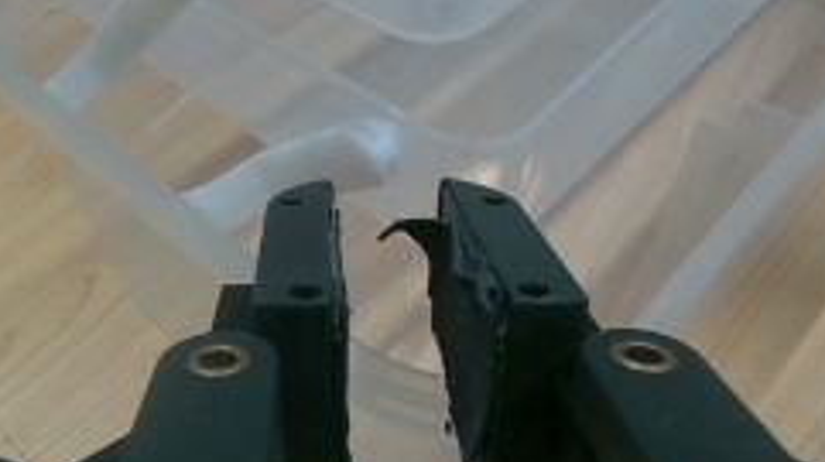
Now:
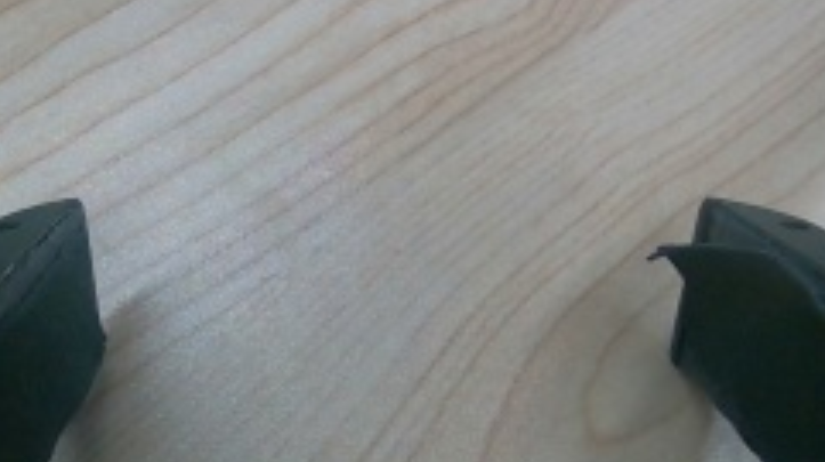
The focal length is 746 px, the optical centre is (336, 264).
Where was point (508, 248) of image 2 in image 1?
out of view
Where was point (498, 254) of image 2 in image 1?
out of view
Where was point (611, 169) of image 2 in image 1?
out of view
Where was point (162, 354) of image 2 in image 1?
out of view
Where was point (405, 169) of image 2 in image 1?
out of view
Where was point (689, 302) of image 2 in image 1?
on the gripper
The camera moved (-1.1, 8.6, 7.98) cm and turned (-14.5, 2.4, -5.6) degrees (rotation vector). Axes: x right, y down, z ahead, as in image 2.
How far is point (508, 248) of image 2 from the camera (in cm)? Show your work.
Match in image 1: out of view, so can't triangulate
Depth by eye ≈ 11.0 cm
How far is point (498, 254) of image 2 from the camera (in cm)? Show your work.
Match in image 1: out of view, so can't triangulate
Depth by eye ≈ 11.0 cm
